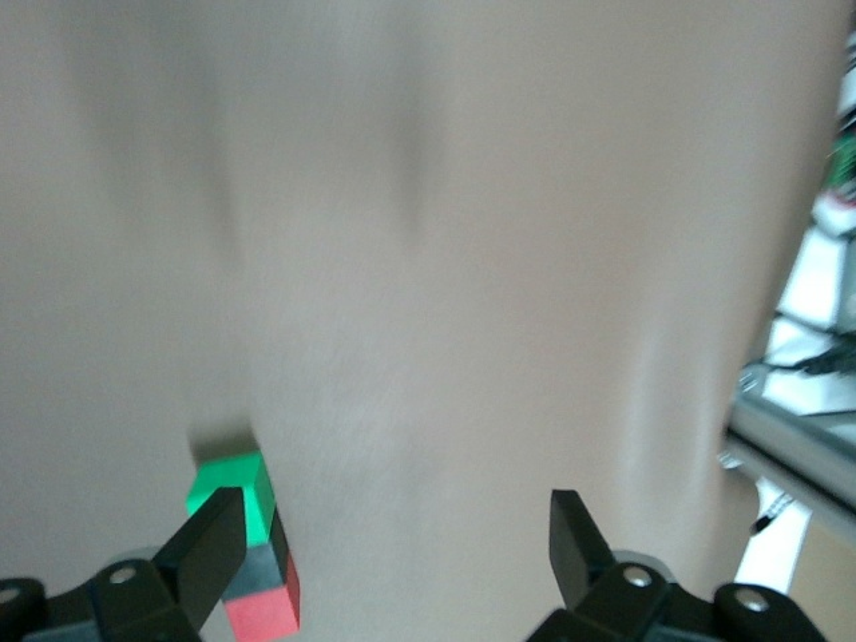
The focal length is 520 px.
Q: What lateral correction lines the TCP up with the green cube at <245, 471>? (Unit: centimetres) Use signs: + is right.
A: -9.2
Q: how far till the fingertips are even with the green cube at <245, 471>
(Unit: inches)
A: 4.6
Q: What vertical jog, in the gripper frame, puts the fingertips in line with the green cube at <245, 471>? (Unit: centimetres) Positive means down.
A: 2.7
